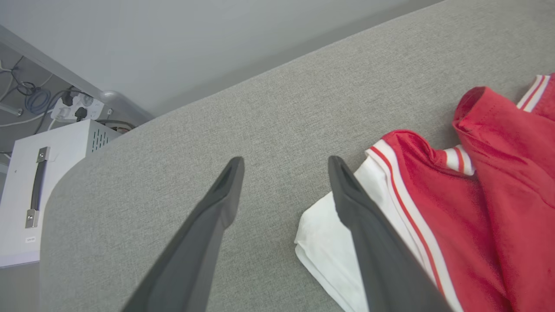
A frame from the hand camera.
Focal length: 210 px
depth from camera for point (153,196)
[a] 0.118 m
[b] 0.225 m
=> b
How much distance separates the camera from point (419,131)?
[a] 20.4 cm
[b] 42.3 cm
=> a
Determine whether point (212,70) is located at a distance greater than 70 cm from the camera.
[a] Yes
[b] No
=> b
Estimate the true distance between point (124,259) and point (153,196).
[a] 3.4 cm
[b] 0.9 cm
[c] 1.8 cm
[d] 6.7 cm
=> d
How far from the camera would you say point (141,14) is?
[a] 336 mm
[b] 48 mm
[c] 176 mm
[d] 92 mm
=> a
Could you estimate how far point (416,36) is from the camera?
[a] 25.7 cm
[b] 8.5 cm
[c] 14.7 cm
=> a
